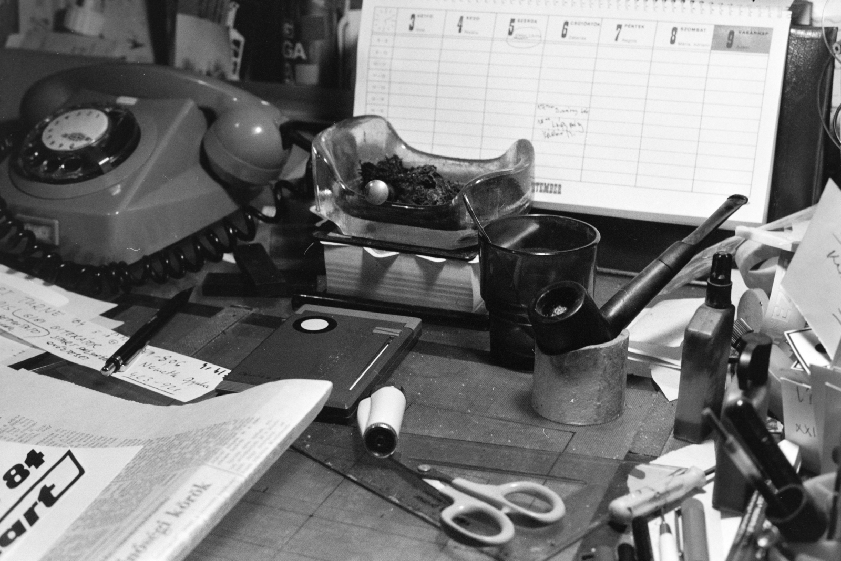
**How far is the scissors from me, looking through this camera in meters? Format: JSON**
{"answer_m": 0.67}

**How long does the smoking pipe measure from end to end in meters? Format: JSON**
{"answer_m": 0.14}

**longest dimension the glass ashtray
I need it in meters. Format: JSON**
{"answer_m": 0.15}

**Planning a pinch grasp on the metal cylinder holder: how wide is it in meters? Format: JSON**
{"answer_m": 0.06}

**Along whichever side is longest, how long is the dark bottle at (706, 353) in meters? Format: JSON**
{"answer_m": 0.10}

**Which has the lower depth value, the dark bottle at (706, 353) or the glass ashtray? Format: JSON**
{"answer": "dark bottle"}

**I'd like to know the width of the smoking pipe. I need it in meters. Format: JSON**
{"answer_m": 0.04}

